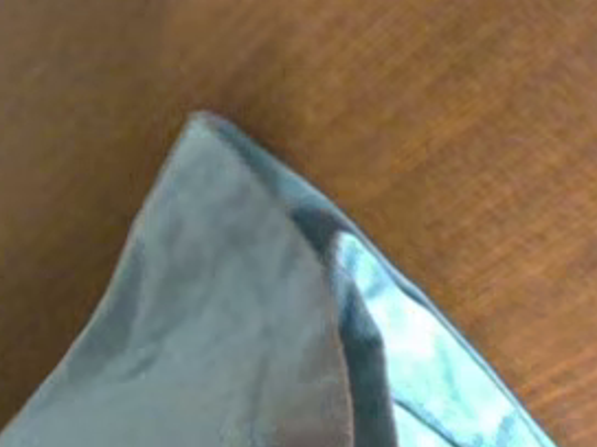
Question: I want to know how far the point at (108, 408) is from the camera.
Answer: 22.5 centimetres

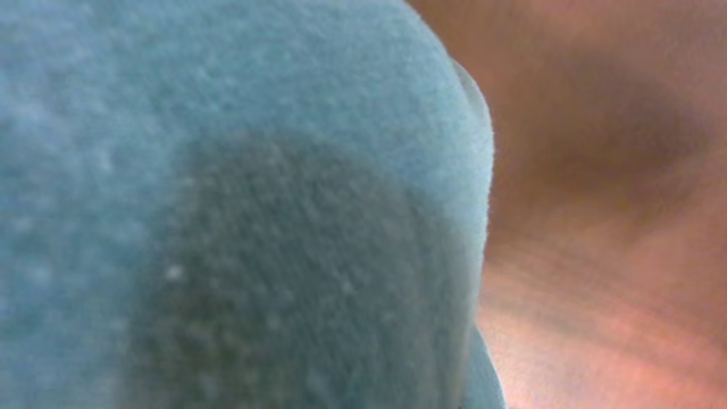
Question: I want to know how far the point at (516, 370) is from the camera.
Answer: 48.4 centimetres

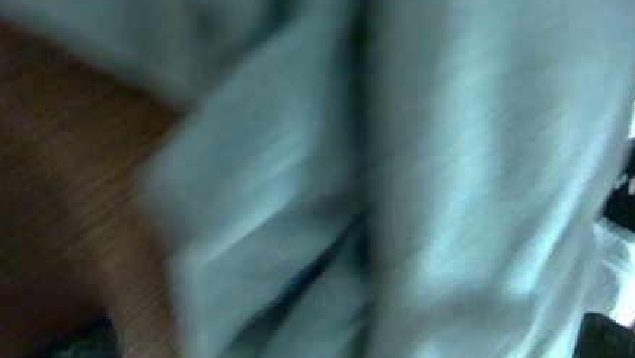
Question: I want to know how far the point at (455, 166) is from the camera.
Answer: 9.0 centimetres

